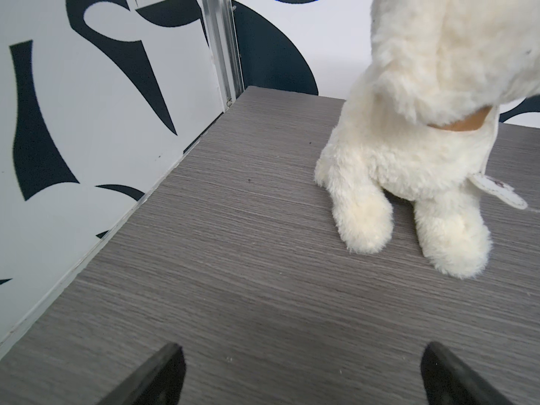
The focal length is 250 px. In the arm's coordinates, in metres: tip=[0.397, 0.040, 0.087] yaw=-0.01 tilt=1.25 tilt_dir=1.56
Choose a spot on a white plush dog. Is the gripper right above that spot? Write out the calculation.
White plush dog: at (464, 56)
Where the gripper would land: (296, 401)
Offset right in the image ≈ 0.060 m
Offset up in the image ≈ 0.074 m
Image right, in the arm's axes = (cos(yaw), sin(yaw)) = (cos(-0.01), sin(-0.01)) = (1.000, -0.010)
Image up, in the arm's axes = (-sin(yaw), cos(yaw)) = (0.010, 1.000)
Move = offset right × image right + offset up × image up = 0.060 × (1.000, -0.010) + 0.074 × (0.010, 1.000) = (0.061, 0.073) m
Target = tip + move = (0.397, 0.040) + (0.061, 0.073) = (0.458, 0.113) m
Length of the move = √(0.061² + 0.073²) = 0.095 m
Lined up (within 0.02 m)? 0.095 ≥ 0.02, so no
